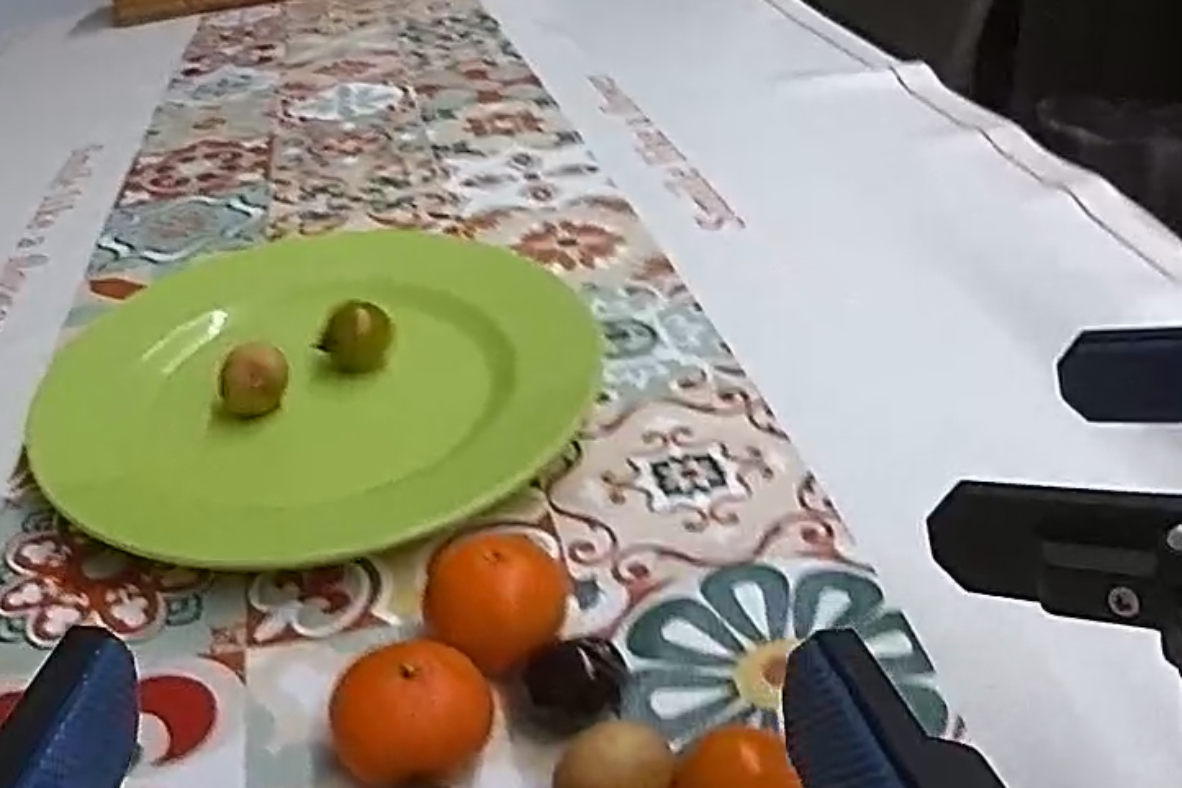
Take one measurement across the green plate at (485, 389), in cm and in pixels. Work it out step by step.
Physical size ≈ 21.2 cm
Edges: (27, 450), (600, 350)
Size in pixels = √((600 − 27)² + (450 − 350)²) = 582 px
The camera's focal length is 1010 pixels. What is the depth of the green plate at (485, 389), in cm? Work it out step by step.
Depth = focal length × physical size ÷ size in pixels = 1010 × 21.2 ÷ 582 = 36.8 cm
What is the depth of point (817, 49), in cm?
75.2
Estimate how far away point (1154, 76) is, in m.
1.964
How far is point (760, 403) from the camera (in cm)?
36.3
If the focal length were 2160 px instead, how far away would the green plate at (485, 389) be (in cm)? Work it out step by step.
Depth = focal length × physical size ÷ size in pixels = 2160 × 21.2 ÷ 582 = 78.7 cm
